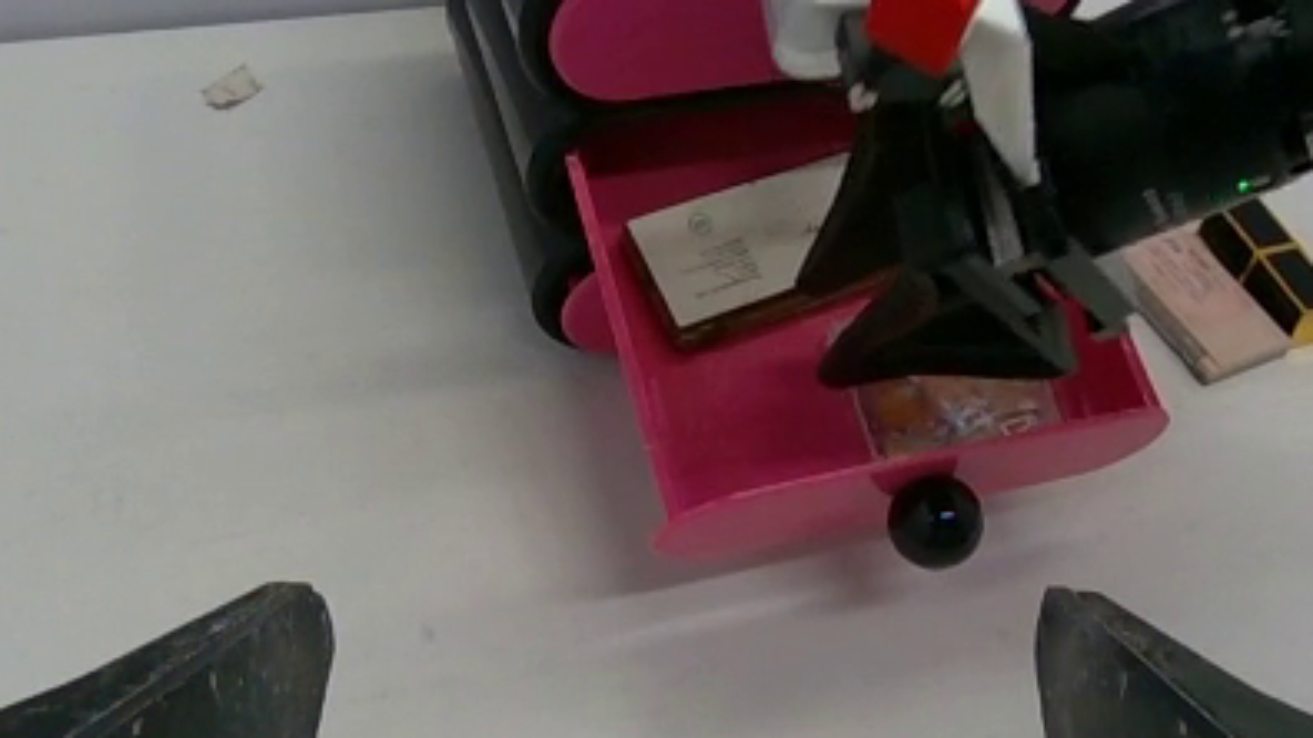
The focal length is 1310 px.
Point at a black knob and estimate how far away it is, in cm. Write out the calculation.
Position in the image: (935, 526)
Edge pixels: (889, 521), (982, 521)
Size in pixels = 982 - 889 = 93 px
True size ~ 2.9 cm
Depth = focal length * true size / size in pixels = 1310 * 2.9 / 93 = 40.8 cm
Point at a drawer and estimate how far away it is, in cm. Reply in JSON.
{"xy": [742, 420], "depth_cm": 44.5}
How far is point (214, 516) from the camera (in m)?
0.466
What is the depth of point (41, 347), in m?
0.503
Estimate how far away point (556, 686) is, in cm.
43.8
